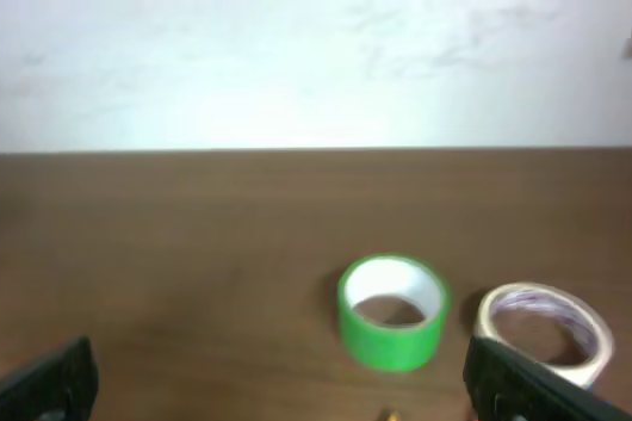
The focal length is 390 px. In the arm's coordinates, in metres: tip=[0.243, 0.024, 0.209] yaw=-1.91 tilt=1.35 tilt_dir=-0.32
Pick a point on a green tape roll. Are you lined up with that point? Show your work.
Green tape roll: pixel (391, 347)
Spot straight below the gripper: below the picture
Error right in the picture ~ 0.066 m
Error up in the picture ~ 0.124 m
Picture right, in the arm's axes = (cos(yaw), sin(yaw)) = (cos(-1.91), sin(-1.91)) = (-0.333, -0.943)
Picture up, in the arm's axes = (-sin(yaw), cos(yaw)) = (0.943, -0.333)
Move = error right * picture right + error up * picture up = 0.066 * (-0.333, -0.943) + 0.124 * (0.943, -0.333) = (0.095, -0.104) m
Goal = tip + move = (0.243, 0.024) + (0.095, -0.104) = (0.338, -0.080) m
Length of the move = sqrt(0.095**2 + (-0.104)**2) = 0.141 m
Lined up (within 0.02 m)? 0.141 >= 0.02, so no
